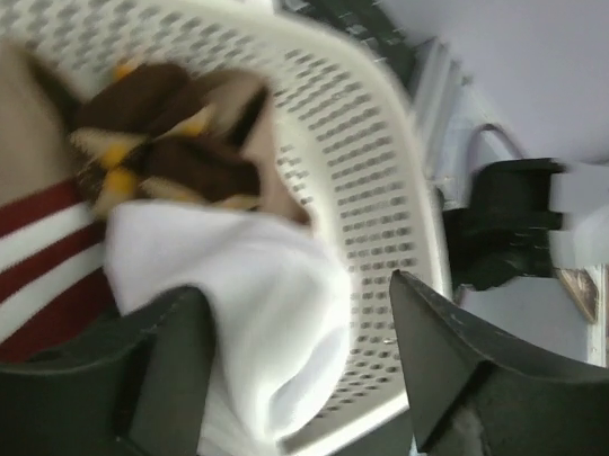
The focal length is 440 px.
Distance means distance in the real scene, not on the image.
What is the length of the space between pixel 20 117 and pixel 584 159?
69.5 cm

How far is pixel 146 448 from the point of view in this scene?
87 millimetres

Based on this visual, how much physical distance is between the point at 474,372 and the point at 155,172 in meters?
0.17

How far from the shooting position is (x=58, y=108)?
7.49 inches

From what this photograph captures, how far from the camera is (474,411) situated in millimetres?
77

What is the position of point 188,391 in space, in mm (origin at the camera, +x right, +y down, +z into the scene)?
(-30, 43, 115)

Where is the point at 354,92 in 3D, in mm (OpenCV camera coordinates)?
(37, -100, 322)

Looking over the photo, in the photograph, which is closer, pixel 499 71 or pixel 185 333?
pixel 185 333

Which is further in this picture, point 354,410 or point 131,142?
point 354,410

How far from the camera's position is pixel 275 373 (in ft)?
0.48

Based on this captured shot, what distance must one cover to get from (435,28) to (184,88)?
0.45 m

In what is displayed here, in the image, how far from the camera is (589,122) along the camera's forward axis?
0.58 m

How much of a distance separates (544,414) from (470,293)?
0.48m

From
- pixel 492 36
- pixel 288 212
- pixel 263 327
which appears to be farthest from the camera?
pixel 492 36

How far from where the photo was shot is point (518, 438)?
61 mm

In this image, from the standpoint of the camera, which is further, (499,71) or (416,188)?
(499,71)

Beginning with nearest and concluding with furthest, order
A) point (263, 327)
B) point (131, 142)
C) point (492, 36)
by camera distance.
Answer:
point (263, 327)
point (131, 142)
point (492, 36)

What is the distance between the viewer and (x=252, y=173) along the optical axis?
248 mm

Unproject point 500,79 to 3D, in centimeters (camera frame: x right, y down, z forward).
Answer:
(26.5, -20.1, 58.3)

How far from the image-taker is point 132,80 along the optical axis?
0.677 feet

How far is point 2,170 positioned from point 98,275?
0.185 feet

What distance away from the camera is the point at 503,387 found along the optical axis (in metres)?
0.07

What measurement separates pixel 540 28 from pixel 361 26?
230mm
